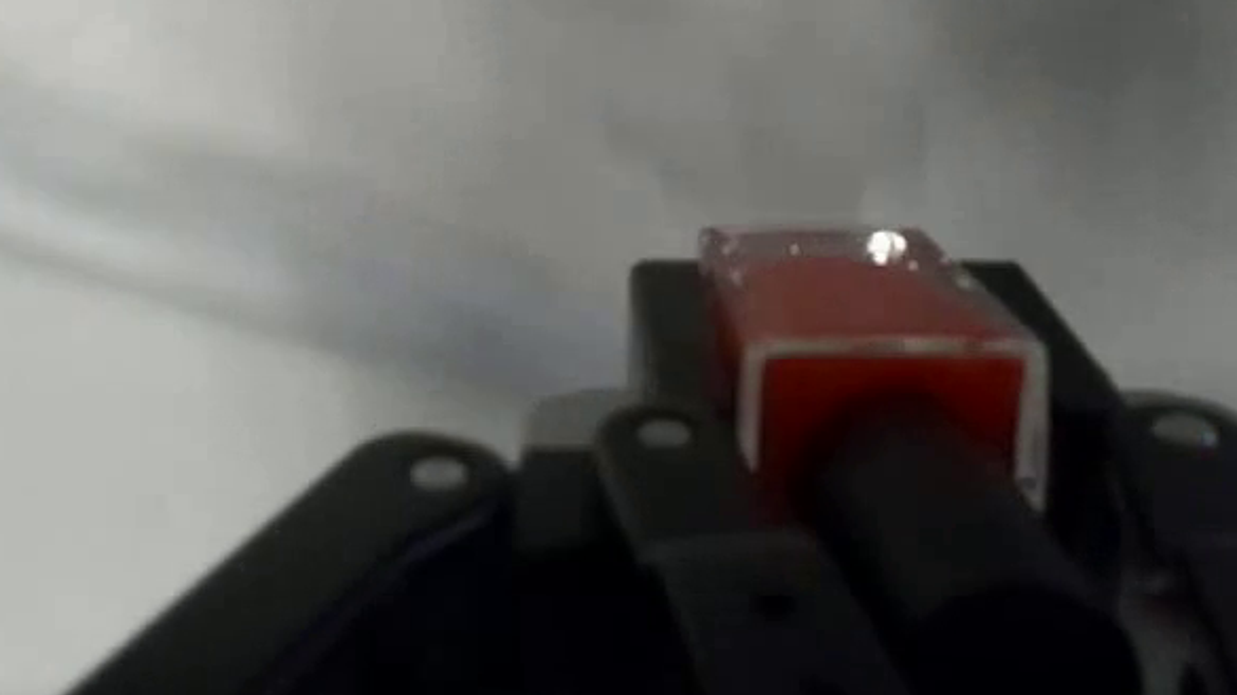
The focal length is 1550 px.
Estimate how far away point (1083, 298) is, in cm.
21.4
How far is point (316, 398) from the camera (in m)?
0.232
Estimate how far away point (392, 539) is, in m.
0.111
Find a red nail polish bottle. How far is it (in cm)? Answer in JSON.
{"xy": [853, 298], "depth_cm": 15.0}
